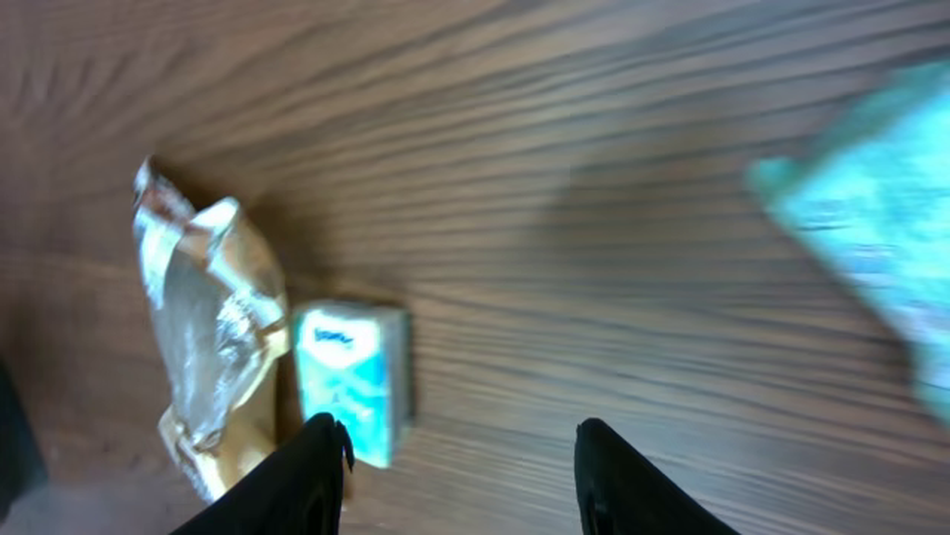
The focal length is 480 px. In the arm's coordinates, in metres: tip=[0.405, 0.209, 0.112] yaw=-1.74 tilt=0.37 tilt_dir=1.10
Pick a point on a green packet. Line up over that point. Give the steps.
Green packet: at (855, 199)
Going straight down, the gripper lands at: (572, 266)
Offset right in the image ≈ 0.083 m
Offset up in the image ≈ 0.038 m
Image right, in the arm's axes = (cos(yaw), sin(yaw)) = (cos(-1.74), sin(-1.74)) = (-0.168, -0.986)
Image up, in the arm's axes = (-sin(yaw), cos(yaw)) = (0.986, -0.168)
Move = offset right × image right + offset up × image up = 0.083 × (-0.168, -0.986) + 0.038 × (0.986, -0.168) = (0.024, -0.088) m
Goal = tip + move = (0.405, 0.209) + (0.024, -0.088) = (0.429, 0.121) m
Distance to move = √(0.024² + (-0.088)²) = 0.091 m
Lined up to begin with (within 0.02 m)? 0.091 ≥ 0.02, so no
